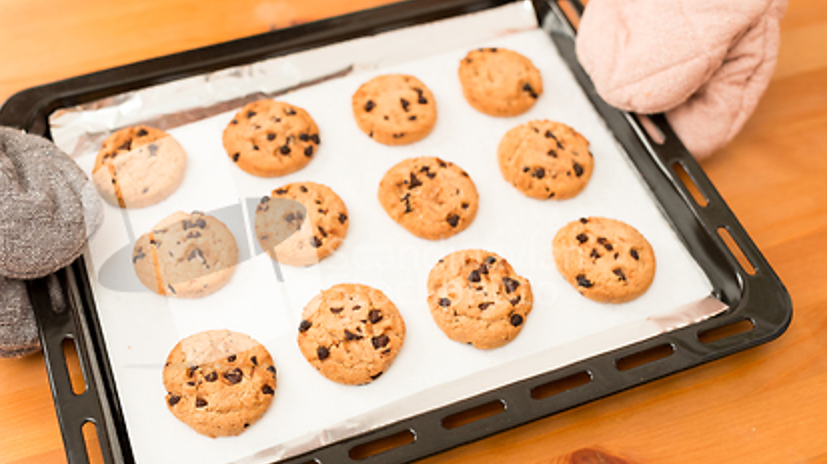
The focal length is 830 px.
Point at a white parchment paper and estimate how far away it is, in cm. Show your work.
Pixel: (365, 243)
Edges: (95, 297), (641, 189)
Span in pixels = sqrt((641 - 95)^2 + (297 - 189)^2) = 557 px
True span ≈ 36.3 cm
Depth = focal length * true span / span in pixels = 830 * 36.3 / 557 = 54.1 cm
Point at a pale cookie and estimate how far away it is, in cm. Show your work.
Pixel: (219, 383)
Edges: (163, 383), (277, 381)
Span in pixels = sqrt((277 - 163)^2 + (383 - 381)^2) = 114 px
True span ≈ 6.8 cm
Depth = focal length * true span / span in pixels = 830 * 6.8 / 114 = 49.5 cm
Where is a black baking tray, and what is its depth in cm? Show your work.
Pixel: (423, 431)
Edges: (51, 383), (723, 203)
Span in pixels = sqrt((723 - 51)^2 + (383 - 203)^2) = 696 px
True span ≈ 41.9 cm
Depth = focal length * true span / span in pixels = 830 * 41.9 / 696 = 50.0 cm
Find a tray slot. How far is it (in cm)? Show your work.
Pixel: (473, 415)
Edges: (441, 425), (505, 405)
Span in pixels = sqrt((505 - 441)^2 + (425 - 405)^2) = 67 px
True span ≈ 4.0 cm
Depth = focal length * true span / span in pixels = 830 * 4.0 / 67 = 49.6 cm
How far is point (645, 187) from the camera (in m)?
0.574
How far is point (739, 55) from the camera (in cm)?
55.1
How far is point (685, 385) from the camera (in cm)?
51.8
